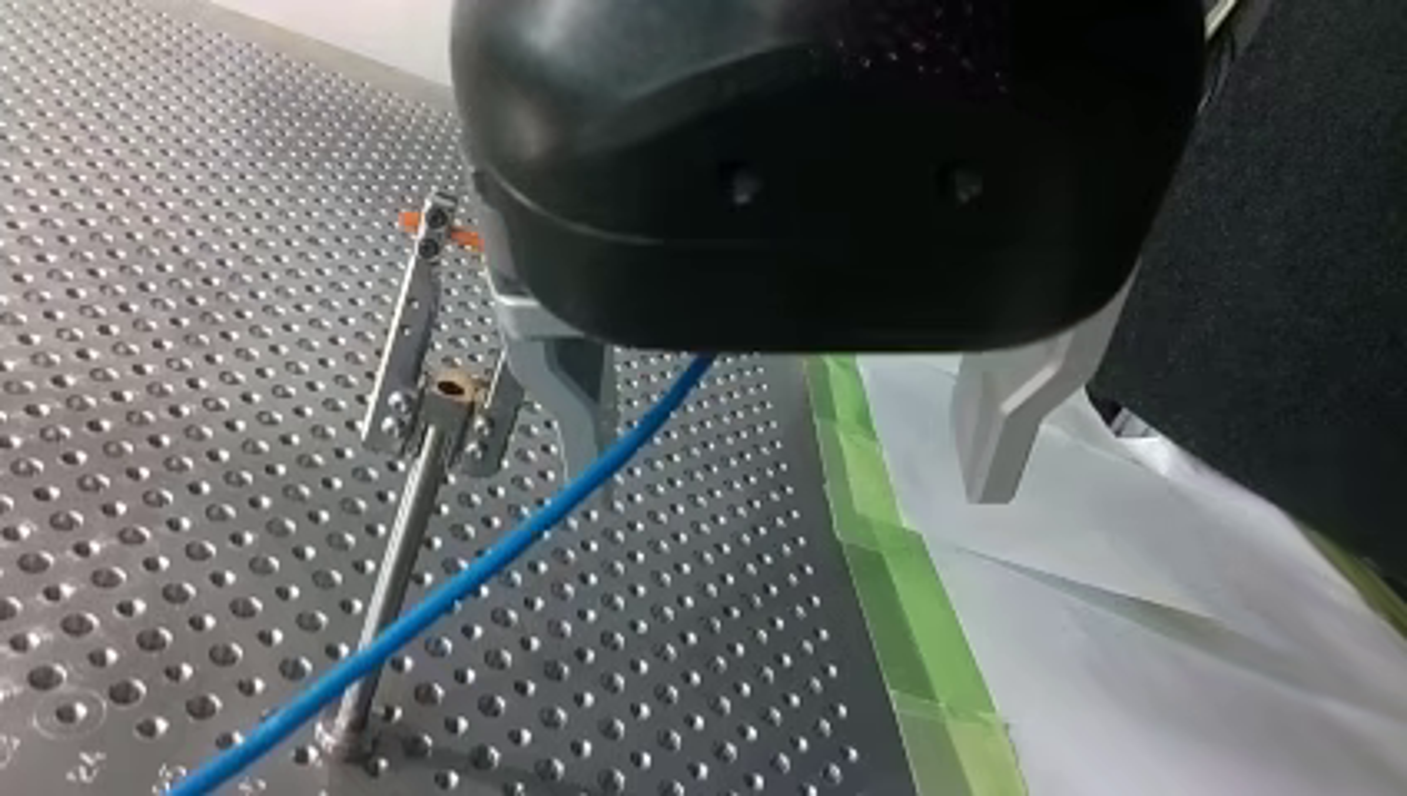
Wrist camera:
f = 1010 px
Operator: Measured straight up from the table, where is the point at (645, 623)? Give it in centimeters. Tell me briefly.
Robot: Its height is 0 cm.
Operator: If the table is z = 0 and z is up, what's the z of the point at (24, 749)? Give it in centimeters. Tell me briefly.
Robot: Its height is 0 cm.
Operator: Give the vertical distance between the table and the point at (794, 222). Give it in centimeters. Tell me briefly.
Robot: Its height is 23 cm.
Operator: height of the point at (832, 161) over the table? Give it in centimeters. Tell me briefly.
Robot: It's 23 cm up.
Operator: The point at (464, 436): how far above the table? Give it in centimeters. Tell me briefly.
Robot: Its height is 11 cm.
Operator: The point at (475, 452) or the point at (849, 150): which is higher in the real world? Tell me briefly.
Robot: It's the point at (849, 150).
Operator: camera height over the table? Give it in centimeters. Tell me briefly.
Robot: The camera is at 25 cm.
